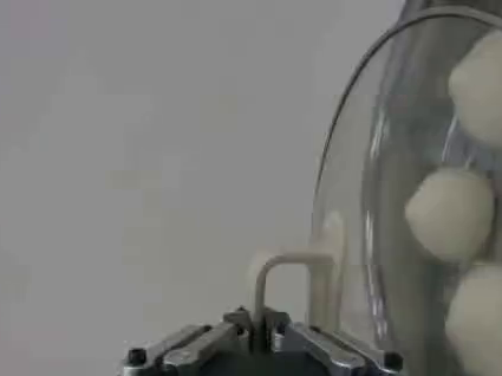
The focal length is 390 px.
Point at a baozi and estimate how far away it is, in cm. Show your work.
Position in the image: (452, 213)
Edges: (450, 168), (450, 261)
Span in pixels = 261 - 168 = 93 px
True span ≈ 7.4 cm
Distance from the camera = focal length · true span / span in pixels = 390 · 7.4 / 93 = 31.0 cm
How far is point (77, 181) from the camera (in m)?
0.55
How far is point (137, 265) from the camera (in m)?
0.55
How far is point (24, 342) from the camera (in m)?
0.56
